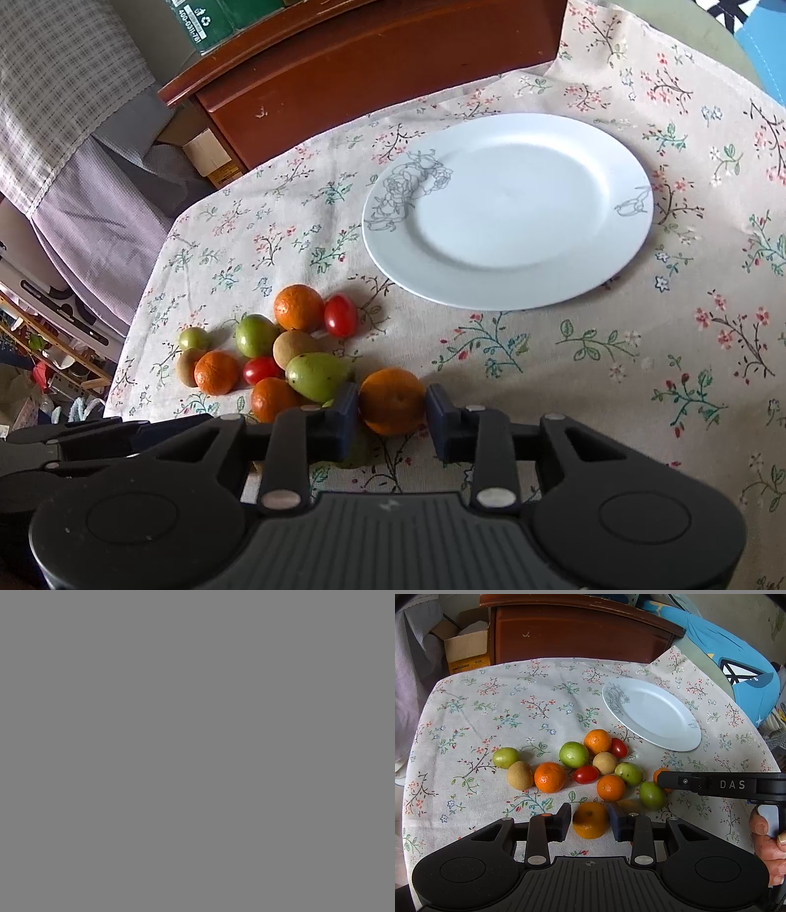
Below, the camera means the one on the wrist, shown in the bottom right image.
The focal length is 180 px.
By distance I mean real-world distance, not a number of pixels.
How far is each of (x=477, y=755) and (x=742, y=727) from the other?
48.2 centimetres

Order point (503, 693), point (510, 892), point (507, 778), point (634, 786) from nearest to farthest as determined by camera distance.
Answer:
1. point (510, 892)
2. point (507, 778)
3. point (634, 786)
4. point (503, 693)

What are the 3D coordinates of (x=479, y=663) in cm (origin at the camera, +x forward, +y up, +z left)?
(38.7, 27.9, 31.4)

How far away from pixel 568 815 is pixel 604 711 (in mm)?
206

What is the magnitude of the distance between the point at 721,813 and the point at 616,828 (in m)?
0.217

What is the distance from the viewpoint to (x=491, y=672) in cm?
28.7

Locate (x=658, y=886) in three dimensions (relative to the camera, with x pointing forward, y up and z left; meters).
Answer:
(0.046, -0.039, -0.022)

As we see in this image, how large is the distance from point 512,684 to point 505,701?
2.05 inches

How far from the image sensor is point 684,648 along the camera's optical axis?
0.380m

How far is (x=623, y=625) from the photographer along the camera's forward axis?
0.323 m

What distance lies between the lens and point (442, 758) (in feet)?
0.557

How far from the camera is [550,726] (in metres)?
0.241

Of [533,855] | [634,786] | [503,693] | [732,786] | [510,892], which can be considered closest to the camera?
[510,892]

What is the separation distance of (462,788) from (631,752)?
216 millimetres

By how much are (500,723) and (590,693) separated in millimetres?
164

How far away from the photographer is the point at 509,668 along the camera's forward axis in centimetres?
30.2

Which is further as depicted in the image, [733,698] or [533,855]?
[733,698]

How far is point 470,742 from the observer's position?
19.5 cm

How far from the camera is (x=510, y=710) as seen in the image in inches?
9.59

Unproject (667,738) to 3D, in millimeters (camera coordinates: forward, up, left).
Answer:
(278, 40, -123)

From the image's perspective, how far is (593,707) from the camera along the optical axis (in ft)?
0.949

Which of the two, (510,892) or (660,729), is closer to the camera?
(510,892)
